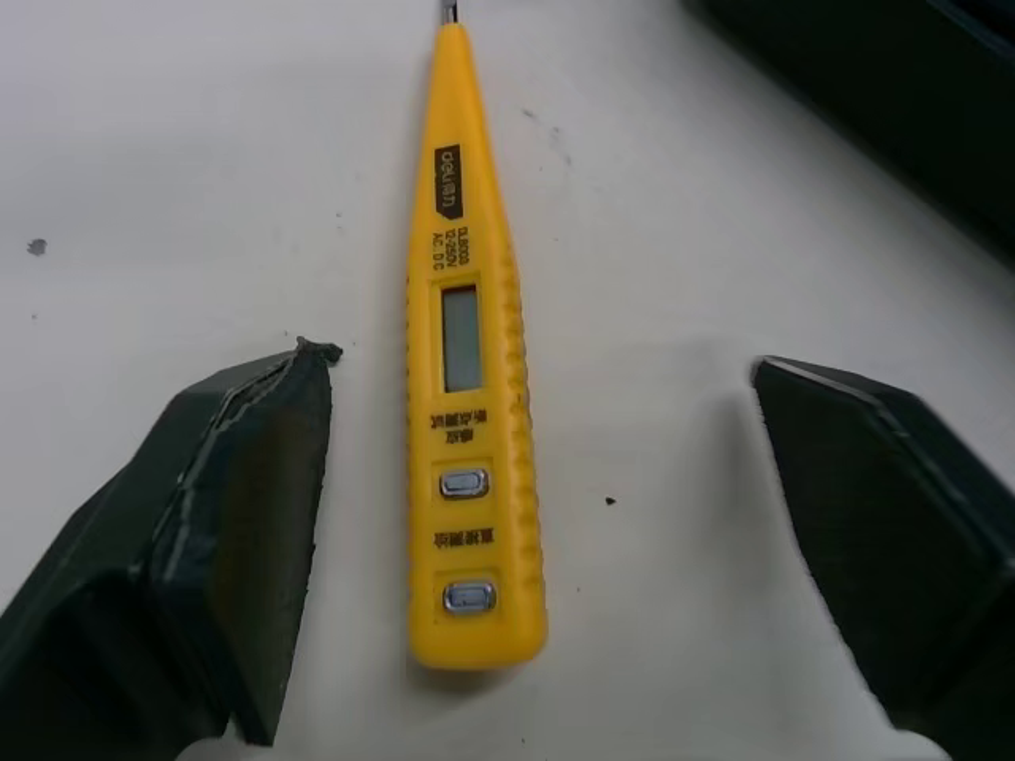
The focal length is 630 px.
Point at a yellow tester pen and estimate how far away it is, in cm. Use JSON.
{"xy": [467, 365], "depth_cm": 9.3}
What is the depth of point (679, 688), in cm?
8.7
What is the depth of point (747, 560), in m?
0.094
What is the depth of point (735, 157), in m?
0.122
